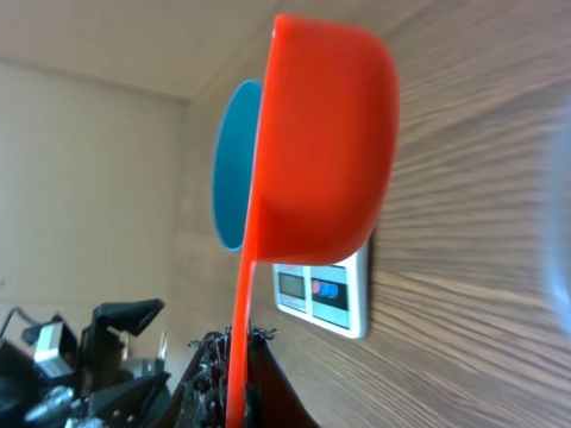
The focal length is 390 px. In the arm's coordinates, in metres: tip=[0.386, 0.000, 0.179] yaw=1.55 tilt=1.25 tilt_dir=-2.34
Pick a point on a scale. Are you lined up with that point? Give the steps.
Scale: pixel (320, 291)
Going straight down, the gripper lands: right of the picture
Gap right in the picture ≈ -0.226 m
Gap up in the picture ≈ 0.035 m
Picture right, in the arm's axes = (cos(yaw), sin(yaw)) = (cos(1.55), sin(1.55)) = (0.021, 1.000)
Picture up, in the arm's axes = (-sin(yaw), cos(yaw)) = (-1.000, 0.021)
Move = gap right * picture right + gap up * picture up = -0.226 * (0.021, 1.000) + 0.035 * (-1.000, 0.021) = (-0.040, -0.225) m
Target = tip + move = (0.386, 0.000) + (-0.040, -0.225) = (0.346, -0.225) m
Length of the move = sqrt((-0.040)^2 + (-0.225)^2) = 0.229 m
Lined up (within 0.02 m)? 0.229 >= 0.02, so no
